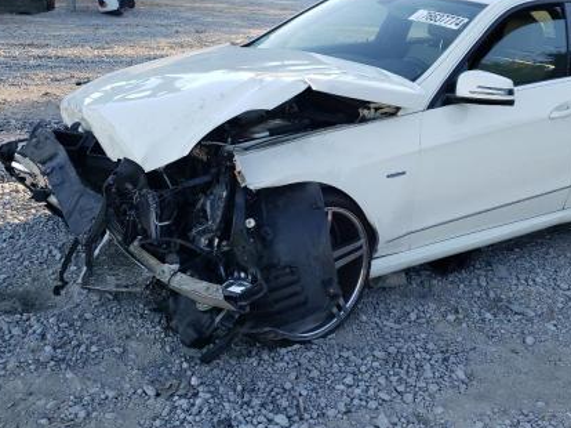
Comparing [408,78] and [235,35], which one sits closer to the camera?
[408,78]

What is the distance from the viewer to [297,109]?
3.65 m

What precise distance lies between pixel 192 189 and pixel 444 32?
1710 mm

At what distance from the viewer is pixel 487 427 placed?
3.18m

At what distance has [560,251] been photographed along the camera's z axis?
4915 mm

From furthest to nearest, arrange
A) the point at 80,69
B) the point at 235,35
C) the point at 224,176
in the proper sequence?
1. the point at 235,35
2. the point at 80,69
3. the point at 224,176

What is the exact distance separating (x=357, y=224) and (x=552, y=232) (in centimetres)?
216

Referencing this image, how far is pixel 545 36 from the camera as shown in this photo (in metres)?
4.40

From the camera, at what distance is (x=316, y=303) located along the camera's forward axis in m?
3.42

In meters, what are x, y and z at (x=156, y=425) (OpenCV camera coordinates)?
(-0.50, 0.83, 3.09)

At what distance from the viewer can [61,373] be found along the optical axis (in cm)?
336

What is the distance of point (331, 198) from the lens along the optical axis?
3525 millimetres

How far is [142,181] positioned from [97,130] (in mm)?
479

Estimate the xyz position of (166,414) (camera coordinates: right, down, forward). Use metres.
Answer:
(-0.48, 0.80, 3.15)

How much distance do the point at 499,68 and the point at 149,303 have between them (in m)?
2.25

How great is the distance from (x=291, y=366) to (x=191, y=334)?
49 cm

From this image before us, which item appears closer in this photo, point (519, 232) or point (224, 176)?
point (224, 176)

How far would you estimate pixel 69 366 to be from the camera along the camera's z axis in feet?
11.2

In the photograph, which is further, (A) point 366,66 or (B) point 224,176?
(A) point 366,66

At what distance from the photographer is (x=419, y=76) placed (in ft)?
12.8

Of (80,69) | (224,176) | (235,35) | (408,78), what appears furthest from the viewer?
(235,35)

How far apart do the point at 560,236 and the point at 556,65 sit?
1317 millimetres

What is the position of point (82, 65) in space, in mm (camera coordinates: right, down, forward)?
(-2671, -1955, 10193)
